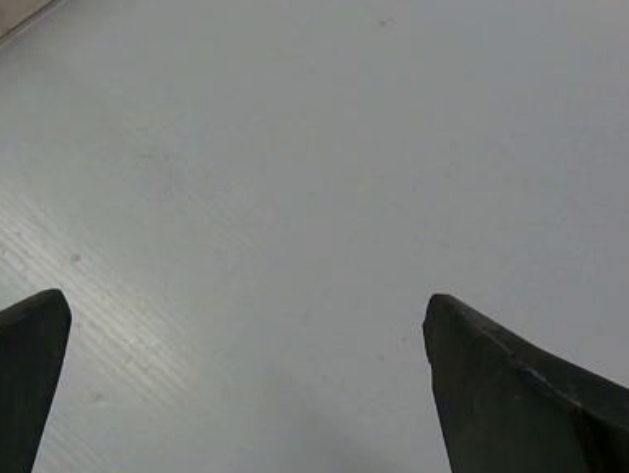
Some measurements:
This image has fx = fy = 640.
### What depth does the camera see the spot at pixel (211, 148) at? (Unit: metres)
About 0.346 metres.

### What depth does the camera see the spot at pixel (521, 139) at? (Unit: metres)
About 0.376 metres.

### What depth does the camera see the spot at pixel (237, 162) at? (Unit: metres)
About 0.345 metres.

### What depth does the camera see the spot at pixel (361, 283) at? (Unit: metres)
About 0.327 metres.

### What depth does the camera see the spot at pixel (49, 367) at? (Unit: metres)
About 0.134 metres.

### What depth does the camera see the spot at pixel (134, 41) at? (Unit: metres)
About 0.366 metres.

